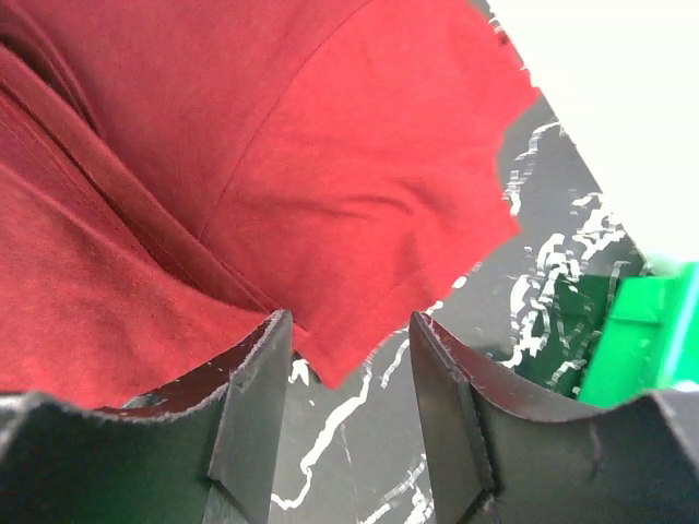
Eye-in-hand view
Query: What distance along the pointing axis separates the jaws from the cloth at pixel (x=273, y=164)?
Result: 9.8 centimetres
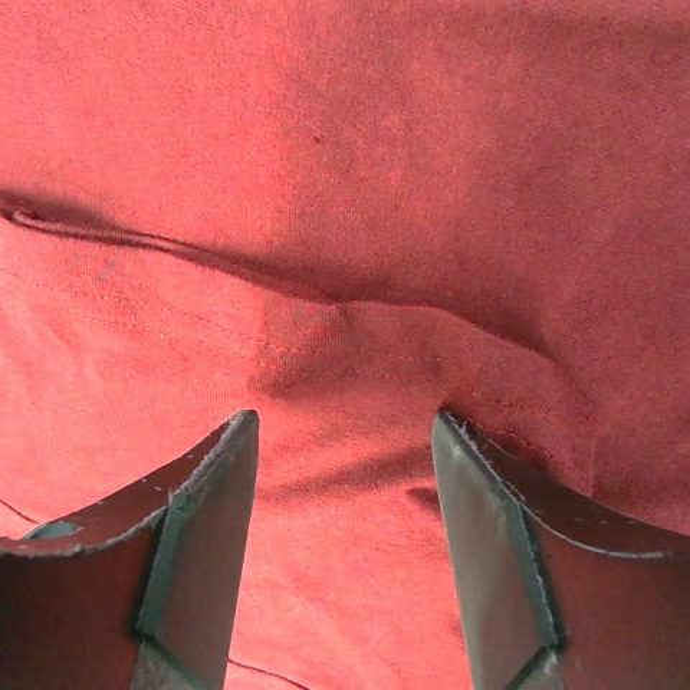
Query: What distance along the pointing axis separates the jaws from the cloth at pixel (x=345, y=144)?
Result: 3.5 centimetres
